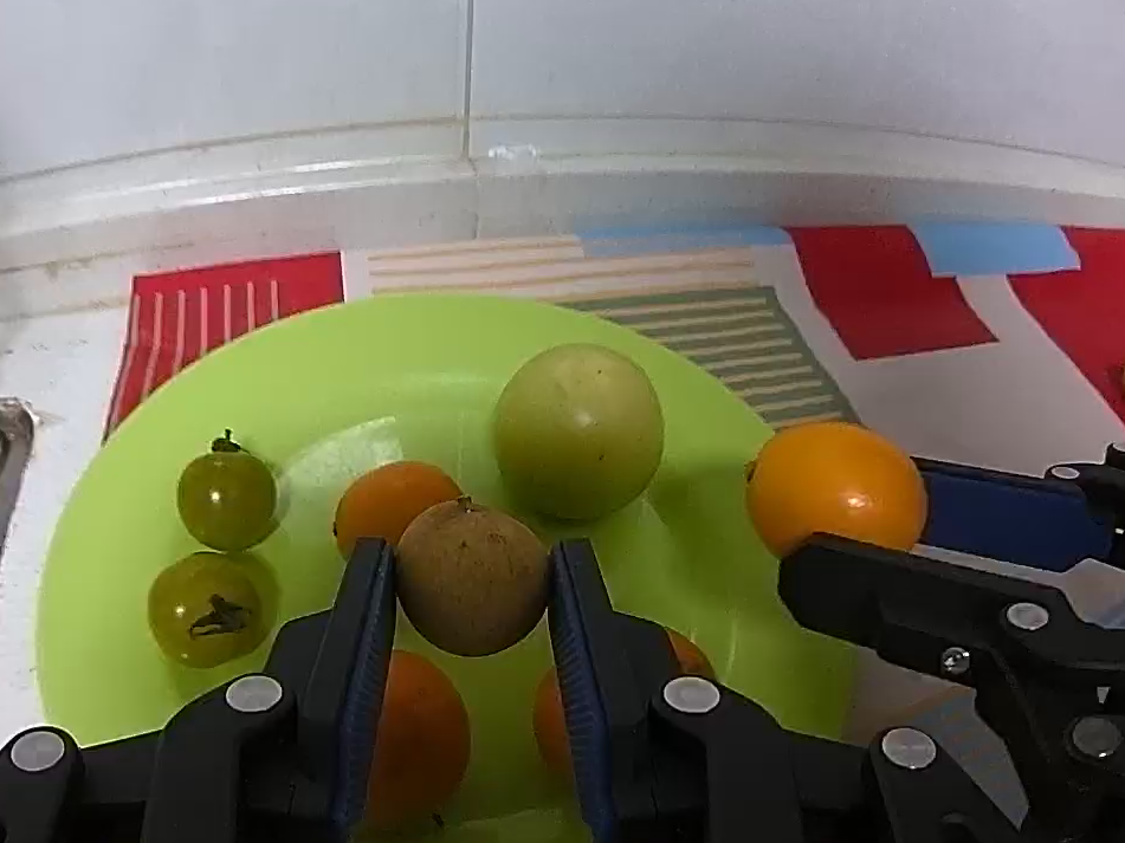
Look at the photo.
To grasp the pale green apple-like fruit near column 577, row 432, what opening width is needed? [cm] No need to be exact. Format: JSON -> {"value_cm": 5}
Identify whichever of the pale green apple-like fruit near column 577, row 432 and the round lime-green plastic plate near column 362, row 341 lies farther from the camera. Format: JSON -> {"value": "round lime-green plastic plate"}
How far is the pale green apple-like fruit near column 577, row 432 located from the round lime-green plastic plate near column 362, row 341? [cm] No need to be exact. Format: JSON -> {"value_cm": 9}
